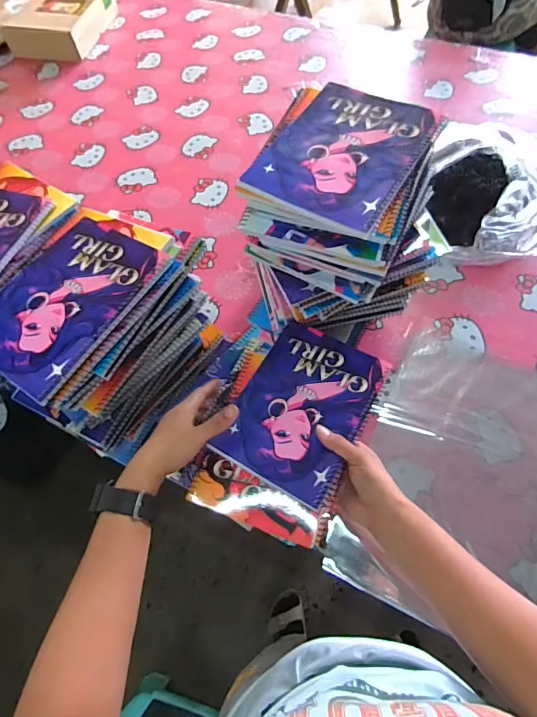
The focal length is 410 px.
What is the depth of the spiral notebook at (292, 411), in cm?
49.6
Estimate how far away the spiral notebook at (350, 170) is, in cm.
44.1
